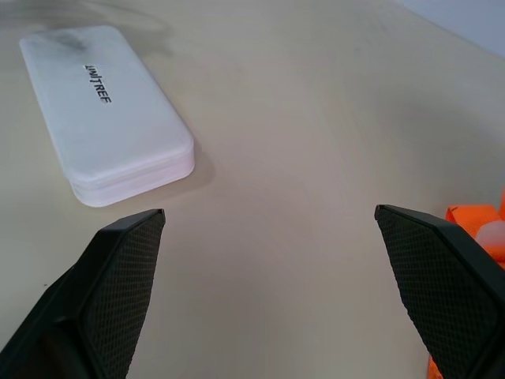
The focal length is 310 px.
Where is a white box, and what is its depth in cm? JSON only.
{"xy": [130, 161], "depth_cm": 17.8}
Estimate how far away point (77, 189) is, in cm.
17.3
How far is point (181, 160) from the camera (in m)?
0.20
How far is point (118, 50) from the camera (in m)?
0.24
